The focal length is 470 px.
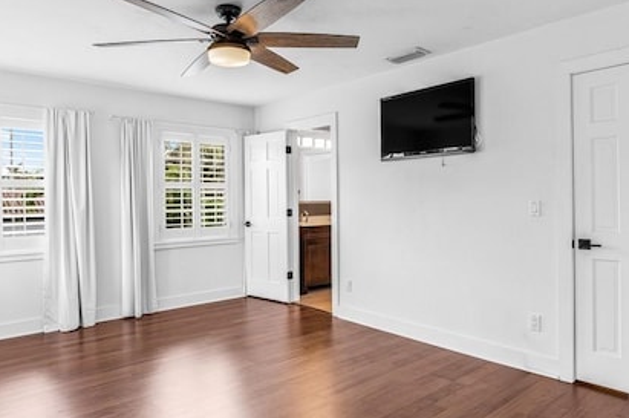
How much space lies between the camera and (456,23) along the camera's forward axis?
3.39 meters

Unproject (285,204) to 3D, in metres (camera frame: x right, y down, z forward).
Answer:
(-0.36, -0.06, 5.83)

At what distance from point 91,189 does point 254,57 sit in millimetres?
2776

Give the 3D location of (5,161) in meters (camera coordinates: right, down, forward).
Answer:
(-3.04, -0.47, 4.59)

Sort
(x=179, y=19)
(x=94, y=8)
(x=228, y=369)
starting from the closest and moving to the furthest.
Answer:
(x=179, y=19), (x=94, y=8), (x=228, y=369)

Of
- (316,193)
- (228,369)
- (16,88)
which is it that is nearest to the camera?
(228,369)

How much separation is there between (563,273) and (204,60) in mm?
2968

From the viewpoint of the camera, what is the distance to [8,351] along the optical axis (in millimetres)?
4124

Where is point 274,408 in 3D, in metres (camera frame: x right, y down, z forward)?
(-0.25, 1.25, 2.93)

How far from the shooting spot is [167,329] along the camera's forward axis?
475cm

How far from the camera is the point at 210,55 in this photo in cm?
293

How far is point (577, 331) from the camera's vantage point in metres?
3.33

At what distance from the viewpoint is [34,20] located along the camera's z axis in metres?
3.25

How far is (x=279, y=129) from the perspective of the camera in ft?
19.6

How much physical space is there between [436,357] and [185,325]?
259cm

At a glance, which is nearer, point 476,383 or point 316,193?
point 476,383

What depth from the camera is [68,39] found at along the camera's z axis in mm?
3630

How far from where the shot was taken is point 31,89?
15.5 ft

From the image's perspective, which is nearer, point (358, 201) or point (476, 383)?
point (476, 383)

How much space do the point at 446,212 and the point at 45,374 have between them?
3.50 metres

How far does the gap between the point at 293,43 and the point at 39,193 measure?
11.2 feet

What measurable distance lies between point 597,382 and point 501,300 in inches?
32.7
